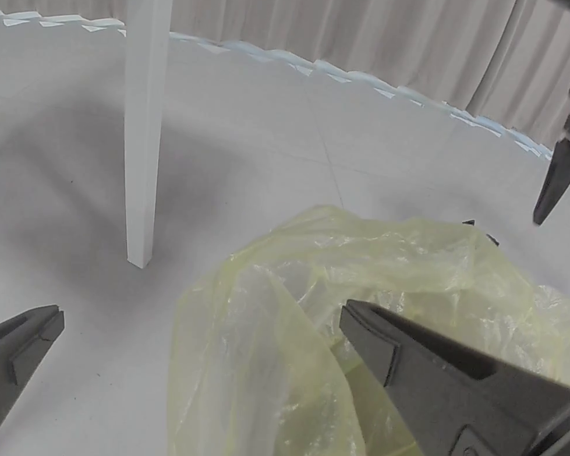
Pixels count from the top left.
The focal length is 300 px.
Query: What's the distance from my viewpoint to the spot at pixel x=407, y=179? Answer in a sentence.
Result: The spot at pixel x=407, y=179 appears at a camera distance of 77.0 cm.
Query: What's the distance from my viewpoint to the spot at pixel x=456, y=140? Answer in a sentence.
Result: The spot at pixel x=456, y=140 appears at a camera distance of 110.0 cm.
Query: What's the distance from my viewpoint to the spot at pixel x=82, y=91? Answer in a sentence.
Result: The spot at pixel x=82, y=91 appears at a camera distance of 57.2 cm.
Query: What's the distance from my viewpoint to the spot at pixel x=1, y=53? Answer in a sentence.
Result: The spot at pixel x=1, y=53 appears at a camera distance of 56.8 cm.
Query: What's the distance from my viewpoint to the spot at pixel x=88, y=28? Answer in a sentence.
Result: The spot at pixel x=88, y=28 appears at a camera distance of 85.4 cm.
Query: What's the distance from my viewpoint to the spot at pixel x=455, y=126? Answer in a sentence.
Result: The spot at pixel x=455, y=126 appears at a camera distance of 120.9 cm.
